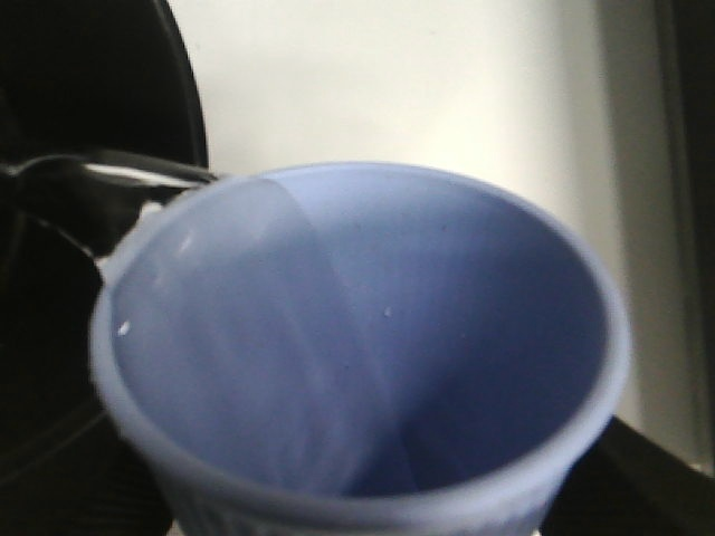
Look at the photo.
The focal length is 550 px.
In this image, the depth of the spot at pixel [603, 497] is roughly 79 mm.
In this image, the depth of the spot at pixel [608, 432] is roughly 83 mm.
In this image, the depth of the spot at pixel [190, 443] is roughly 107 mm.
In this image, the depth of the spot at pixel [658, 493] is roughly 71 mm.
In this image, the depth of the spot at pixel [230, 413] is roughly 124 mm.
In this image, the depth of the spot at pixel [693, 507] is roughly 68 mm.
